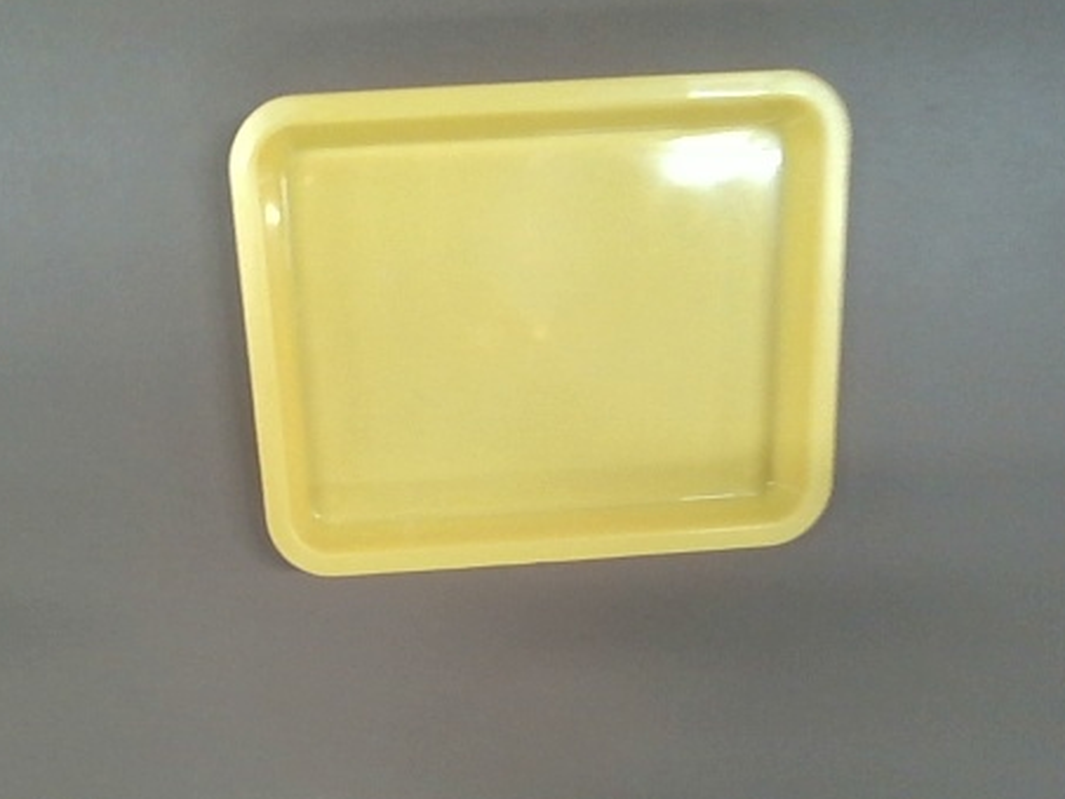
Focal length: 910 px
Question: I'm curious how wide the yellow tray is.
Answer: 33 cm.

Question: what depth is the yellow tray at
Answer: 53 cm.

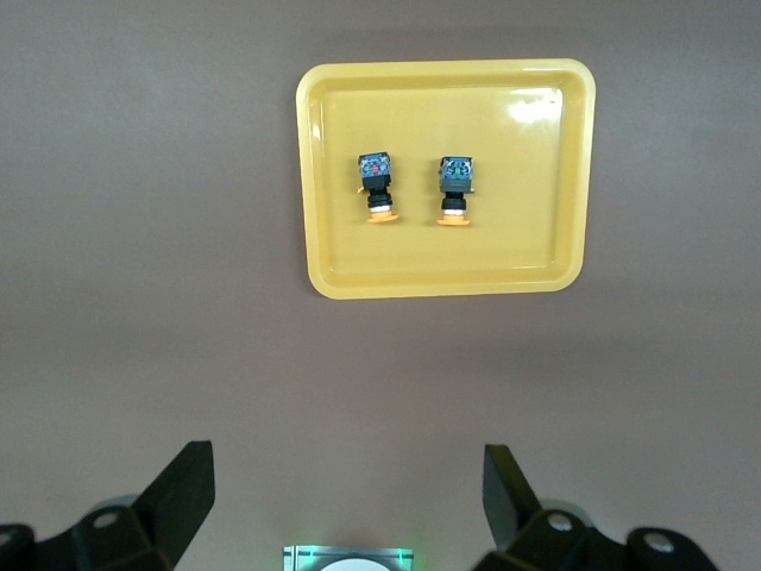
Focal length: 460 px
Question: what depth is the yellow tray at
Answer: 54 cm.

